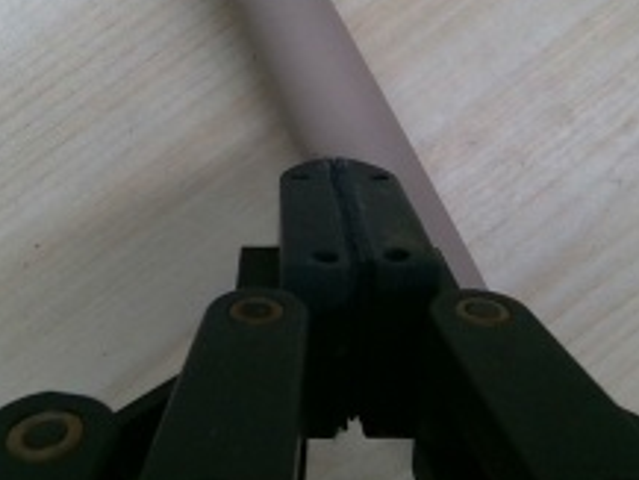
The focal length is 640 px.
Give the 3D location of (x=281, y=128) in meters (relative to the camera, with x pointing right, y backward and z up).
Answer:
(-0.008, -0.123, 0.022)

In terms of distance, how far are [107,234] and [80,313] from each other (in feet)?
0.052

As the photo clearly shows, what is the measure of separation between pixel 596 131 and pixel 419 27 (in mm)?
44

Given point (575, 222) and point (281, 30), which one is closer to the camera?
point (281, 30)

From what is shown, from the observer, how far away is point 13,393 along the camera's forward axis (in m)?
0.117

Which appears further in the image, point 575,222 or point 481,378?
point 575,222

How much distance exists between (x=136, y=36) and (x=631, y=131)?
10.4 centimetres

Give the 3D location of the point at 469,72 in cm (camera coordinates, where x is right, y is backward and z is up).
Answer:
(3.0, -13.0, 3.4)

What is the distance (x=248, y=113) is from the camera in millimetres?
121

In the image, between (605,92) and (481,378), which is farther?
(605,92)

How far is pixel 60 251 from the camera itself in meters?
0.117

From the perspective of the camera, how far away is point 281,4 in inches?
4.30

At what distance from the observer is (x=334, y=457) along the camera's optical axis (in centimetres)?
13.1

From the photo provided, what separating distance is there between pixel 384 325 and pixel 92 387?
0.220 ft

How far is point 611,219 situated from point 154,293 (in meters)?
0.096

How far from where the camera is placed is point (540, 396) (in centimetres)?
6.2

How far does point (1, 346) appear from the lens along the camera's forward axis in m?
0.116

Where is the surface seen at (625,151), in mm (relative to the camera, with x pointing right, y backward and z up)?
(65, -138, 19)

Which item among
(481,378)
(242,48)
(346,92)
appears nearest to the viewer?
(481,378)

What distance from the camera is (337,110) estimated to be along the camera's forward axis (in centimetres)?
9.9

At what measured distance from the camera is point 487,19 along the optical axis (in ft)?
0.424

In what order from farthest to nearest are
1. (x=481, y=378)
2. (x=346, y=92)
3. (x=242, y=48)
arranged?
(x=242, y=48) → (x=346, y=92) → (x=481, y=378)

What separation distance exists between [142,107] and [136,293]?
0.115 ft
